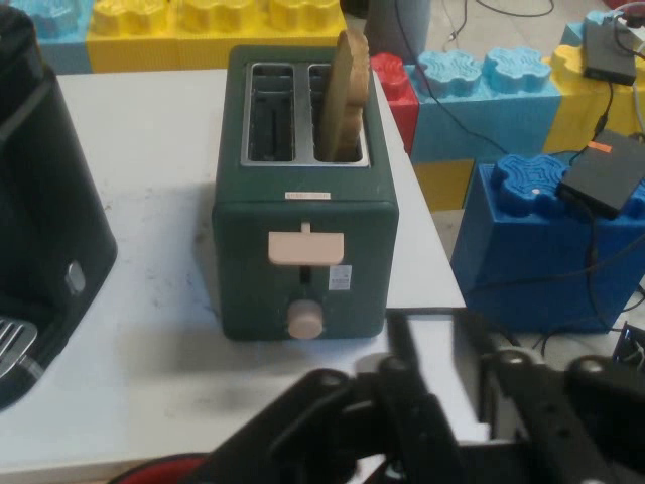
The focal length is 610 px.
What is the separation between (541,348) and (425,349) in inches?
30.99

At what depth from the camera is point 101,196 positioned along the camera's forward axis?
0.63m

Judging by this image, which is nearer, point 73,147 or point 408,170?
point 73,147

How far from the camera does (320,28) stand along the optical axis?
3.537 feet

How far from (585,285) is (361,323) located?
765mm

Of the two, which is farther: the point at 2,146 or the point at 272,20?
the point at 272,20

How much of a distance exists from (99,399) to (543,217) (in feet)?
2.54

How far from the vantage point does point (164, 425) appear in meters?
0.46

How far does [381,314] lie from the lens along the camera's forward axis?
0.50 m

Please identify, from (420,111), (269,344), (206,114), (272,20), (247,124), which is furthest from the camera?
(420,111)

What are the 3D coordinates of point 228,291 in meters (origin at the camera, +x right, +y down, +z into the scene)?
(-0.072, 0.039, 0.462)

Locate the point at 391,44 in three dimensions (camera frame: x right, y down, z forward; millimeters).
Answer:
(141, -407, 1268)

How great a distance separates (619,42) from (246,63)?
1.07 metres

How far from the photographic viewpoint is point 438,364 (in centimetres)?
50.3

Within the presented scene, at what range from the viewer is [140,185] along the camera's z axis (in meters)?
0.65

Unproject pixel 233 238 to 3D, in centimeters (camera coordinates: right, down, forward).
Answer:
(-6.2, -0.2, 42.1)

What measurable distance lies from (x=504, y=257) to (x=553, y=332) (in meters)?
0.27

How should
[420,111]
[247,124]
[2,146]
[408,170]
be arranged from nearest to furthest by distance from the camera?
[2,146]
[247,124]
[408,170]
[420,111]

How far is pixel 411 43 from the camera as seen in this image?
1259mm

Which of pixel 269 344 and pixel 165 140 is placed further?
pixel 165 140

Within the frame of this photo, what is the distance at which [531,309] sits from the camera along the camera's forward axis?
116.8 centimetres

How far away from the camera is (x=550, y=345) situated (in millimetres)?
1226

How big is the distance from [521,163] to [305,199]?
0.74 meters
